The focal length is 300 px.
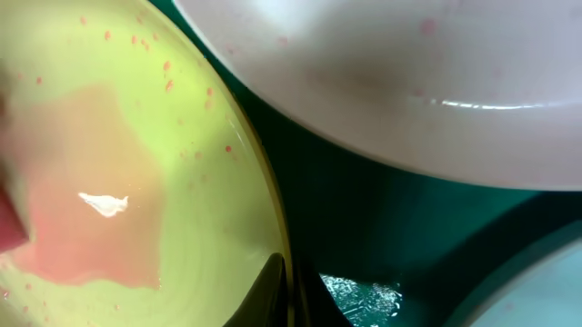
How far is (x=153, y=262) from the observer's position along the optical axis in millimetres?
118

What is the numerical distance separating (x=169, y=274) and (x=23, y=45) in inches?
4.15

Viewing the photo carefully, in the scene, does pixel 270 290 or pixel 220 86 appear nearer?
pixel 270 290

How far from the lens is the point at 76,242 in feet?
0.42

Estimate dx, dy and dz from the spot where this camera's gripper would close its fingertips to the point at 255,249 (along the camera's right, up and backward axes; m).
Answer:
(-0.012, 0.004, -0.009)

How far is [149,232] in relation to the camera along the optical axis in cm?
11.6

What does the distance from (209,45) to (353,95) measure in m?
0.05

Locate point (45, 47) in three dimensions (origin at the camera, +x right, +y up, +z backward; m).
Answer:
(-0.092, 0.043, -0.110)

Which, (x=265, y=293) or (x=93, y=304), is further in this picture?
(x=93, y=304)

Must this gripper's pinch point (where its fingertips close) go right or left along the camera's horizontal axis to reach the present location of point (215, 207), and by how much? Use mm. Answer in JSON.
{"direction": "left", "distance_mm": 26}

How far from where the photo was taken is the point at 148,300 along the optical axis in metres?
0.12

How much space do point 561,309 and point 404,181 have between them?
0.180 feet

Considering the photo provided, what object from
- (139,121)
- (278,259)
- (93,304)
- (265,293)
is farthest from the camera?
(93,304)

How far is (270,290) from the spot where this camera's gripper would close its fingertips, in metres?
0.03

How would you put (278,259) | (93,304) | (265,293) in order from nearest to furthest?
(265,293), (278,259), (93,304)

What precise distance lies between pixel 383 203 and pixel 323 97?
0.126 feet

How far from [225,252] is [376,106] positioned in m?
0.07

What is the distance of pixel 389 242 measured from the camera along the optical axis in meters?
0.10

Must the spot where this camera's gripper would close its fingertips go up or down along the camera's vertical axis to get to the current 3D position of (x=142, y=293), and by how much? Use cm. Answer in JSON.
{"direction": "down", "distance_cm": 2.0}

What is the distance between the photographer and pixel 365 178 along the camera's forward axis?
0.307 ft

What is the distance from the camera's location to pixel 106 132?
0.11m

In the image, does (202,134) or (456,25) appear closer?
(456,25)

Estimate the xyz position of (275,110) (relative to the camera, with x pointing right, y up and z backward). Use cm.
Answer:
(-0.4, 1.6, -9.4)

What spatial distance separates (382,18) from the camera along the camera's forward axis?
79 millimetres

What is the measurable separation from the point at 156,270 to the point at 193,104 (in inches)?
2.73

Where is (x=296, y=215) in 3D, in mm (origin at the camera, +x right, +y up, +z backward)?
(3, -18, -101)

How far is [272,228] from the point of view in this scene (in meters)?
0.10
